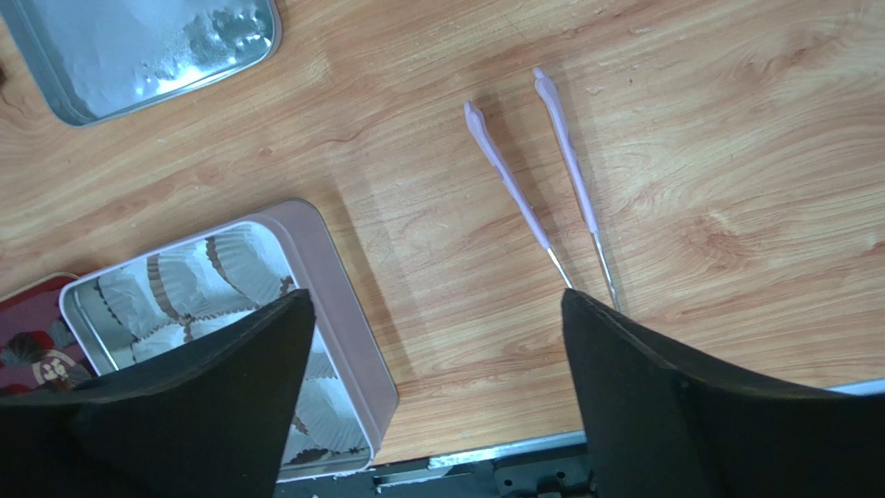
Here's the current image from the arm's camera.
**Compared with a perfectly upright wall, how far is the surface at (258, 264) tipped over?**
~63°

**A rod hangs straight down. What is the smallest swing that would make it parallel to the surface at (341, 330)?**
~4°

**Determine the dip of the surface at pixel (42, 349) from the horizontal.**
~6°

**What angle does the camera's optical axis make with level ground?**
~69°

